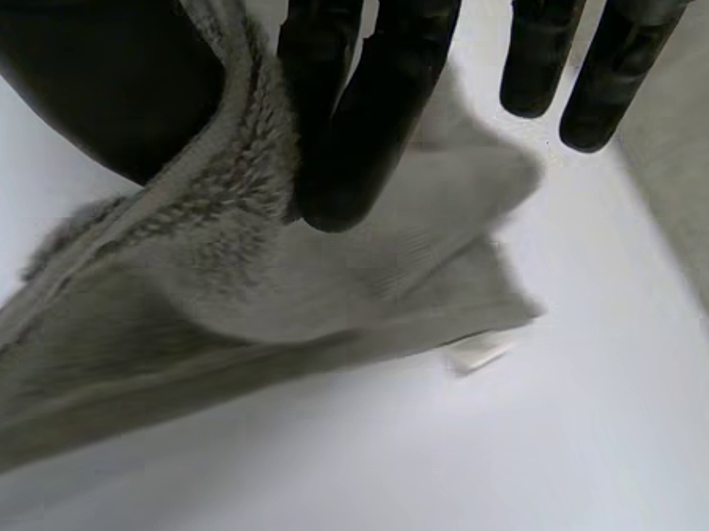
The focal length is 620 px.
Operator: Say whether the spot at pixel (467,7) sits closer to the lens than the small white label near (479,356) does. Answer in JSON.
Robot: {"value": false}
